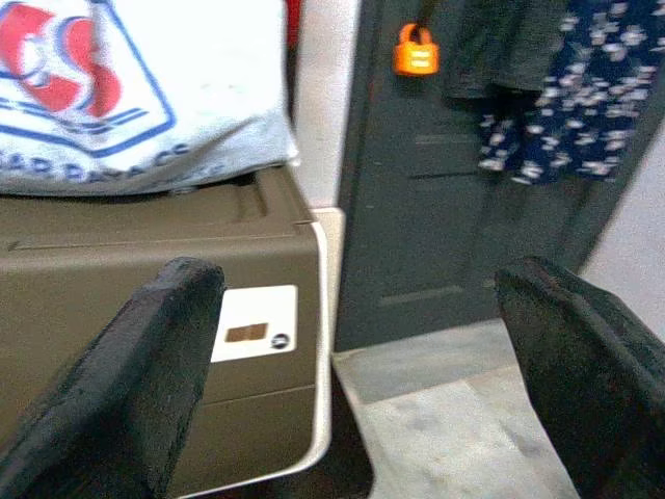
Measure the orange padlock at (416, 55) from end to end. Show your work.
True size ≈ 8.2 cm
Opposite edges: (416, 23), (416, 76)
Apparent size = 76 - 23 = 53 px
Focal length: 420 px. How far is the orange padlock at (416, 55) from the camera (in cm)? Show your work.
Depth = focal length × true size / apparent size = 420 × 8.2 / 53 = 65.0 cm
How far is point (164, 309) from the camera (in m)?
0.07
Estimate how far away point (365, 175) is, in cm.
82.2
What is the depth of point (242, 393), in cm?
27.2
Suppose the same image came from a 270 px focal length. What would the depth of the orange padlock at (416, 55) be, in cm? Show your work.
Depth = focal length × true size / apparent size = 270 × 8.2 / 53 = 41.8 cm
